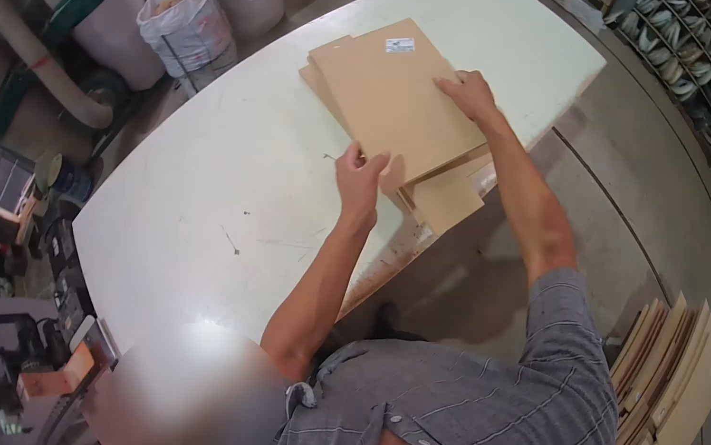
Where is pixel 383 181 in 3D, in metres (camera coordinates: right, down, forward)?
(0.050, -0.072, 0.521)

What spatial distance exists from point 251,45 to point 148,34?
2.642 feet

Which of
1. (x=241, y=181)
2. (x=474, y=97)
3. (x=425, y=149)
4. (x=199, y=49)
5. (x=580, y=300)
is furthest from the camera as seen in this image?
(x=199, y=49)

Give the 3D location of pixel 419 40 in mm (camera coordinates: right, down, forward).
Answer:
(134, -387, 529)

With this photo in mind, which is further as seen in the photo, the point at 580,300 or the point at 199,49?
the point at 199,49

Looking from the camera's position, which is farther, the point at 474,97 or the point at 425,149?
the point at 425,149

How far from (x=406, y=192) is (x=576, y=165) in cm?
177.7

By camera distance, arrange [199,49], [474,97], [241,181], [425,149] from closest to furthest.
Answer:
[474,97]
[425,149]
[241,181]
[199,49]

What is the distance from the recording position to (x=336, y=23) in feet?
2.60

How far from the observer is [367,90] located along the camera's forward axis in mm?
543

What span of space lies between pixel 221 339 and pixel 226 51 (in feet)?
5.95

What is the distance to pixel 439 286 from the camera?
1.52 metres

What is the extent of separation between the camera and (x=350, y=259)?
1.418 feet

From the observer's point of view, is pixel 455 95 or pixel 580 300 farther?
pixel 455 95

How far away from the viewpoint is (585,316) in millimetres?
254

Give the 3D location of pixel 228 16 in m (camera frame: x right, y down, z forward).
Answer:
(-0.860, -1.309, 1.432)

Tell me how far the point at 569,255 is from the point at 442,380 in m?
0.24

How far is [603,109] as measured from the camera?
1.56 metres

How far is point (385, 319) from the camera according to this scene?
4.876ft

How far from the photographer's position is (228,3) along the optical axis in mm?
1384

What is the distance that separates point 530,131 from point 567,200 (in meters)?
1.26

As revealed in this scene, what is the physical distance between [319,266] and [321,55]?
0.48 m

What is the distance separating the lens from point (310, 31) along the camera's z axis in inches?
30.74
